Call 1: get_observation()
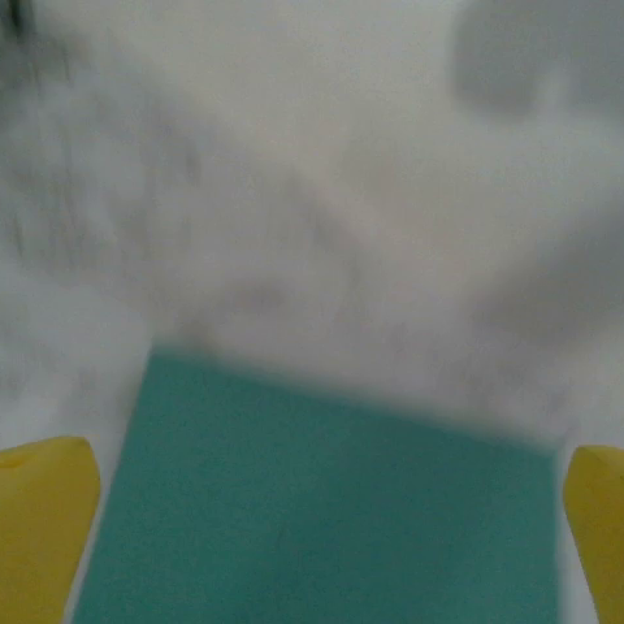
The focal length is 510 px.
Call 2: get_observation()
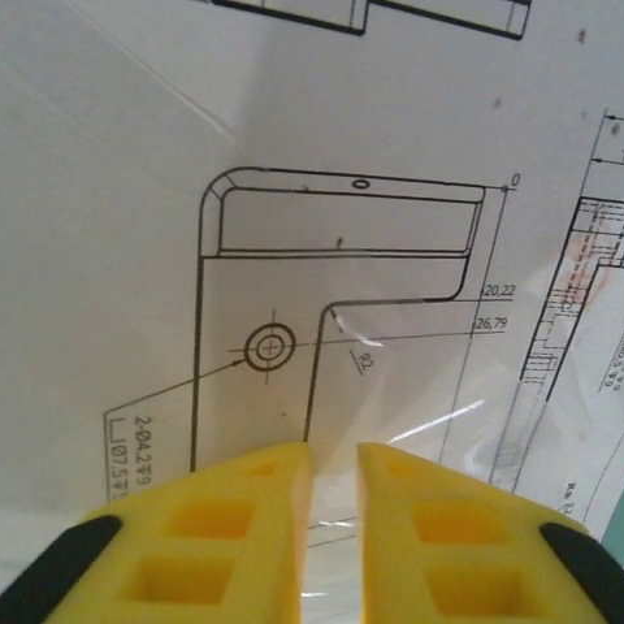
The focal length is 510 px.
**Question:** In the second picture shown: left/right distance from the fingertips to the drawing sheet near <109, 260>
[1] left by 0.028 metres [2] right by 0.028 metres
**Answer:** [1]

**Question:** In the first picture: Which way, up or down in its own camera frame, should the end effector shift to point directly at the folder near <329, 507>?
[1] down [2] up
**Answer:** [1]

